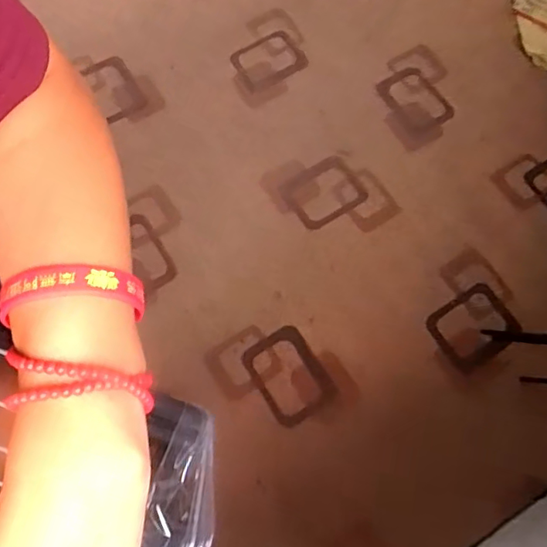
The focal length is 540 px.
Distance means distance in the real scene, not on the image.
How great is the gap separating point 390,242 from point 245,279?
1.140 ft

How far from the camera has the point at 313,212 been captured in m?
1.293

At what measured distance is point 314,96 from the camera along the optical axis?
138.1cm

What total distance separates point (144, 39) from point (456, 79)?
84.7 centimetres

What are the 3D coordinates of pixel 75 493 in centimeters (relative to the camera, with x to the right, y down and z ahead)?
(-6.4, 7.0, 17.1)

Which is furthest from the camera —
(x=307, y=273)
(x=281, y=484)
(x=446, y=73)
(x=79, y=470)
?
(x=446, y=73)

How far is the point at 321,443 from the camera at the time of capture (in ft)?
3.763

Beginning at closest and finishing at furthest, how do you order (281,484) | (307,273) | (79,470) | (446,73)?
(79,470) < (281,484) < (307,273) < (446,73)

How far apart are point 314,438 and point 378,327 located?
11.08 inches

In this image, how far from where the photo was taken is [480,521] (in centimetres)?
115.2

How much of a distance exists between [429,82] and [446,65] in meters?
0.066

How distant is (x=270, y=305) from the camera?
48.32 inches

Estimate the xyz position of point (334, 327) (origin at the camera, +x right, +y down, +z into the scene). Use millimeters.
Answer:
(124, 113, 1231)

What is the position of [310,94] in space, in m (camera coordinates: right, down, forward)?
(0.090, -0.462, 1.379)

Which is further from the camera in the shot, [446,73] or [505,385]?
[446,73]

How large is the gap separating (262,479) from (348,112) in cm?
88.3

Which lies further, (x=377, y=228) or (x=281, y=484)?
(x=377, y=228)

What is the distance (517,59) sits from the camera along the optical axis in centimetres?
151.0

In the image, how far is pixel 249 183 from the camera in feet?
4.249

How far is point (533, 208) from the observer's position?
1.398 metres

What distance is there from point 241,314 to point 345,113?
58.9 centimetres

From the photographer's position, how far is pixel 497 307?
130.8 cm

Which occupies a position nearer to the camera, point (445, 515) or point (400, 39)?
point (445, 515)
